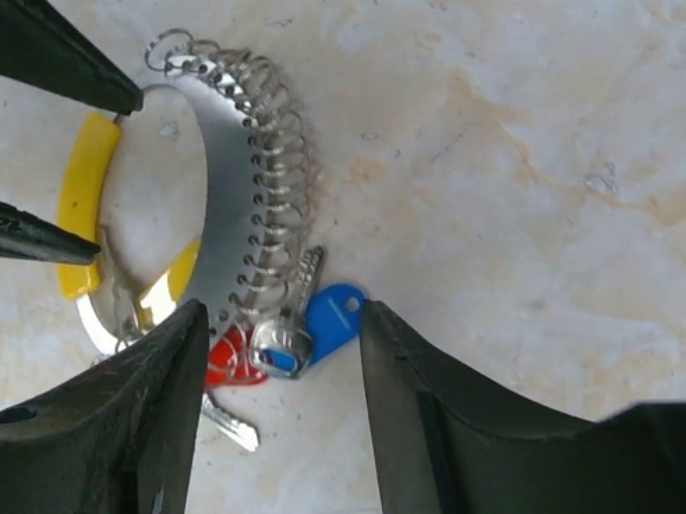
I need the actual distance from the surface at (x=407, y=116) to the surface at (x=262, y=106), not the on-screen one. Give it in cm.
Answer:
5.9 cm
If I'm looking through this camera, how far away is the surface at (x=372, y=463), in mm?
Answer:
216 mm
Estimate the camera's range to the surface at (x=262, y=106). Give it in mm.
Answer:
221 mm
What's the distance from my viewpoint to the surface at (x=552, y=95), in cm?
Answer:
20.8 cm
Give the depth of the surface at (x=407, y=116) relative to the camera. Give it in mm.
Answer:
214 mm
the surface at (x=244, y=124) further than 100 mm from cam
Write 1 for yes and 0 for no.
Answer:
1
